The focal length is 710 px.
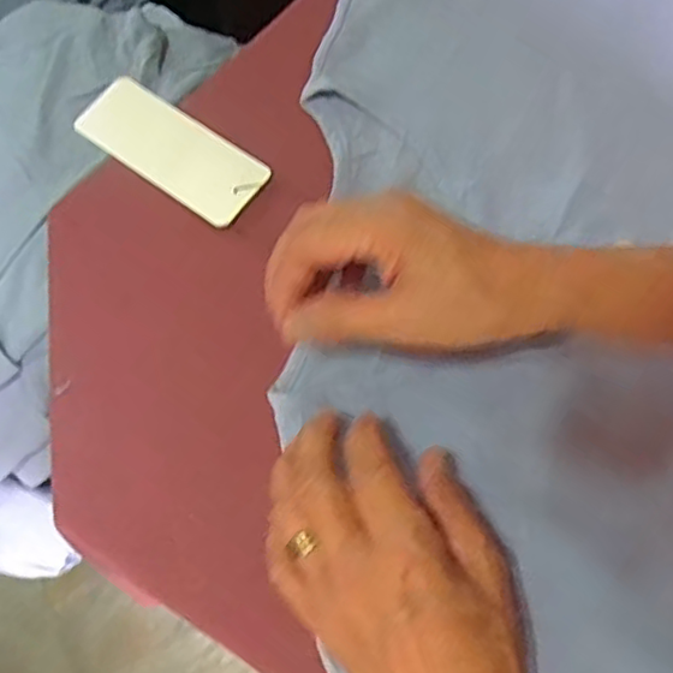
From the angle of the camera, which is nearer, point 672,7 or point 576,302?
point 576,302

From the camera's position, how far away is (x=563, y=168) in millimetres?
399

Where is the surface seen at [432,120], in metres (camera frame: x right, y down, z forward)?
(0.056, -0.127, 0.418)

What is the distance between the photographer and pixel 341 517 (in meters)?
0.292

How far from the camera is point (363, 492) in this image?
294 millimetres

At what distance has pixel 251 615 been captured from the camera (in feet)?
1.161

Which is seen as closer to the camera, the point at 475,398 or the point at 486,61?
the point at 475,398

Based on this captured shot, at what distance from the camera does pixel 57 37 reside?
1.992 ft

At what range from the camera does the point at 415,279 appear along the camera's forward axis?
0.309 m

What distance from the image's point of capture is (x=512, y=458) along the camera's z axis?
36.9 centimetres

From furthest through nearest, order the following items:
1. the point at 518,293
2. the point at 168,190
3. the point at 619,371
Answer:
the point at 168,190 > the point at 619,371 > the point at 518,293

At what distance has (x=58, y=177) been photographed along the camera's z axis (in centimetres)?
55.5

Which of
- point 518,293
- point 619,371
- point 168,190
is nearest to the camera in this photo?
point 518,293

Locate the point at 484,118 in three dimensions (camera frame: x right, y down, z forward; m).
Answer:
(0.086, -0.127, 0.414)

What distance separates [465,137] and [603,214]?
0.090 m

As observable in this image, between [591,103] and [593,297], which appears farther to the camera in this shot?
[591,103]

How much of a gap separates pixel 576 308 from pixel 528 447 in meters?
0.099

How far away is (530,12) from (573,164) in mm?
106

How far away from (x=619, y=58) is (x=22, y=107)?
44.7cm

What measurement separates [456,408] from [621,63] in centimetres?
23.2

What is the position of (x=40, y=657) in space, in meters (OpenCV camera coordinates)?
(-0.466, 0.506, 1.120)

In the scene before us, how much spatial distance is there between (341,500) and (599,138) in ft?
0.835

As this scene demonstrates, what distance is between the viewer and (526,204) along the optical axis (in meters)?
0.399
